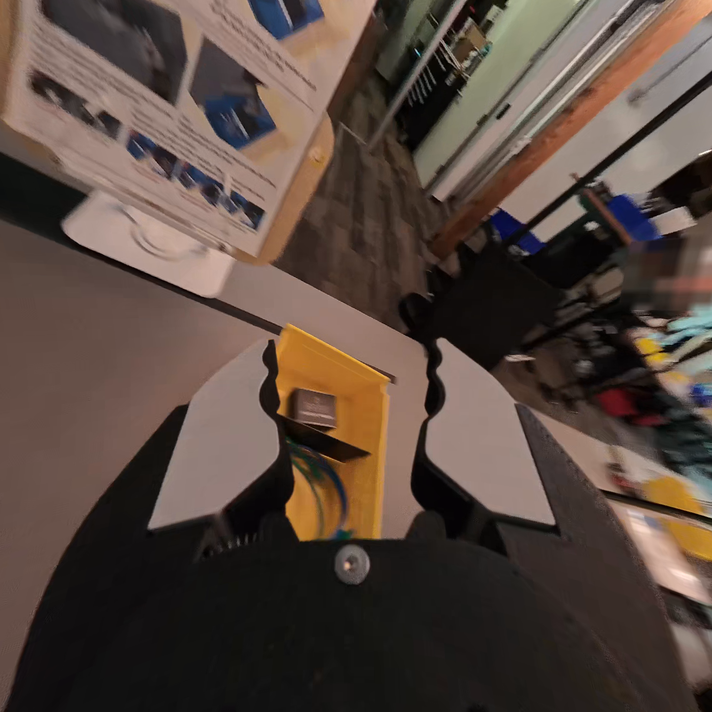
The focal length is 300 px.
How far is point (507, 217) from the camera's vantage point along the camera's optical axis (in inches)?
82.87

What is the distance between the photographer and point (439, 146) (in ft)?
12.883

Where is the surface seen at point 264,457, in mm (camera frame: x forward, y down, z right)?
(73, 25, -22)

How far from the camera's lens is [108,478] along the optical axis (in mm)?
352

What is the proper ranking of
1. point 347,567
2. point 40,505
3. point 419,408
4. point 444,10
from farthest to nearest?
point 444,10, point 419,408, point 40,505, point 347,567

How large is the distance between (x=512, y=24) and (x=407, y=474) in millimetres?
5121

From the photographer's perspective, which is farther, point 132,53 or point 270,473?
point 132,53

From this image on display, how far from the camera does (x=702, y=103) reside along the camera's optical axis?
3.549 metres

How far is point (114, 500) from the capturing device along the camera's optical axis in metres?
0.064

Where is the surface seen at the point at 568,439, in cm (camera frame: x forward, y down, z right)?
(121.7, 33.9, 86.7)

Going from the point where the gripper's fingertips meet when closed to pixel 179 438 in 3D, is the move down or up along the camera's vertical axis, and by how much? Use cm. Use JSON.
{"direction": "down", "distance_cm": 2.8}

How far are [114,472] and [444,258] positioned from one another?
10.290 ft

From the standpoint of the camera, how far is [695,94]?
1199 mm

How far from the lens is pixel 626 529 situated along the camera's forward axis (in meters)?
1.075

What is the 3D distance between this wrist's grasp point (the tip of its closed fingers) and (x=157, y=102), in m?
0.415

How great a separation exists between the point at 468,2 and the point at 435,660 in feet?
20.832

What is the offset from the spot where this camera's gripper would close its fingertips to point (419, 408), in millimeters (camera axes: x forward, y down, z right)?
(594, 138, 159)

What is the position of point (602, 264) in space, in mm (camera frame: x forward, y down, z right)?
(2535, -776, 2091)

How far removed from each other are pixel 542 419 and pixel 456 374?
1.292 metres

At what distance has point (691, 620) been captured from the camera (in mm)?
1019

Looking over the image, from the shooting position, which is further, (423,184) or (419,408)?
(423,184)

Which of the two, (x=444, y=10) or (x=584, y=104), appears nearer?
(x=584, y=104)

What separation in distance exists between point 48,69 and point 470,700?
558 mm

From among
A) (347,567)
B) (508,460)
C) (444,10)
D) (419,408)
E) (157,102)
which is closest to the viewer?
(347,567)

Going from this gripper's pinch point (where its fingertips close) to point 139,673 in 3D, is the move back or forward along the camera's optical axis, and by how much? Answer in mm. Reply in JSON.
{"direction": "back", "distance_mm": 106}

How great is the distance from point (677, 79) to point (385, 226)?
3986 millimetres

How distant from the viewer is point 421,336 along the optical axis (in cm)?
101.1
